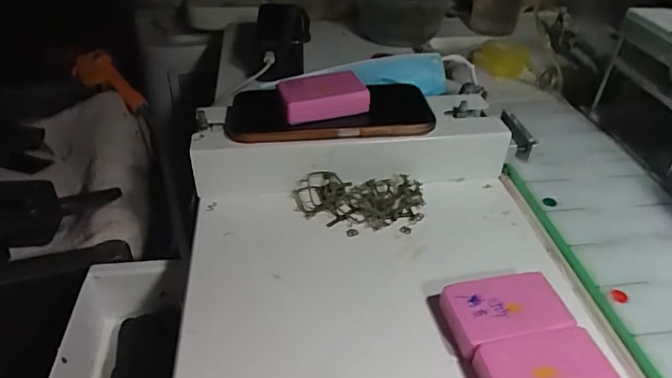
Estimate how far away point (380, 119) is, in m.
0.404
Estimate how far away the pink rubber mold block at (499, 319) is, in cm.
29.8
